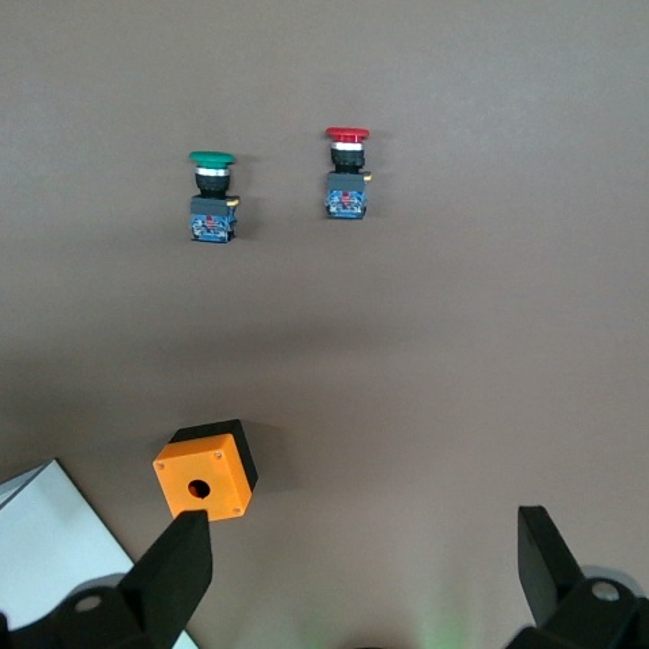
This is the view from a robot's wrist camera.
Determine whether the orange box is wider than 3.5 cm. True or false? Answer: True
